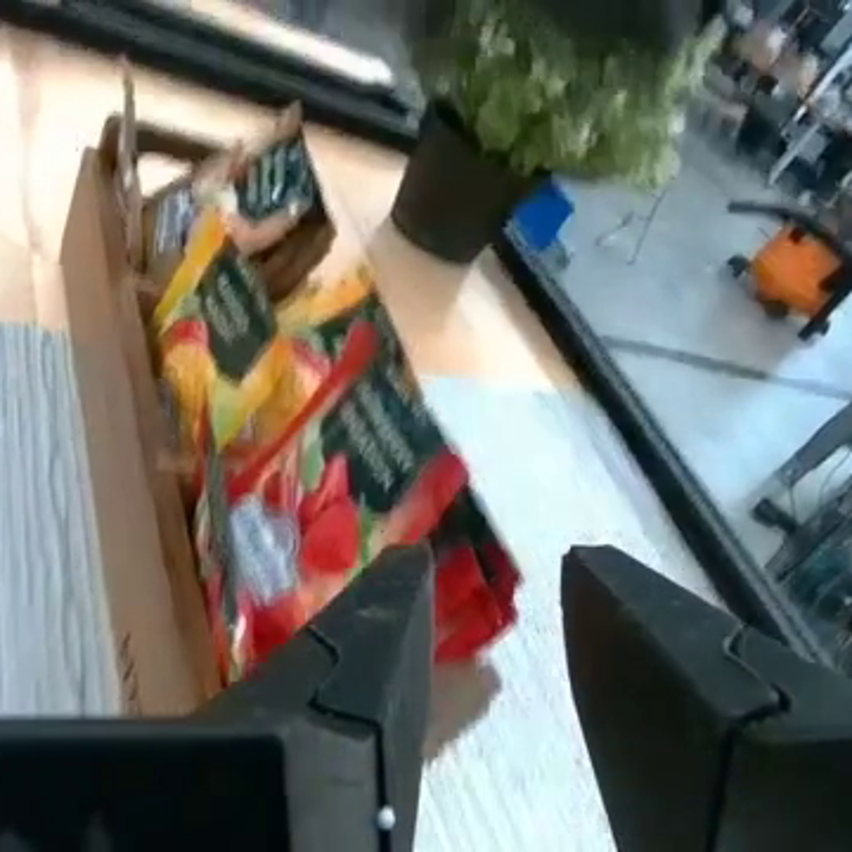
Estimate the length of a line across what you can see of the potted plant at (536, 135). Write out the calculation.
Real size ~ 14.2 cm
Opposite edges: (422, 123), (673, 150)
Size in pixels = sqrt((673 - 422)**2 + (150 - 123)**2) = 252 px
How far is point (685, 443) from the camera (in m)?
2.469
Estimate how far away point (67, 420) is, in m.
0.261
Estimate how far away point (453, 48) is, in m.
0.379
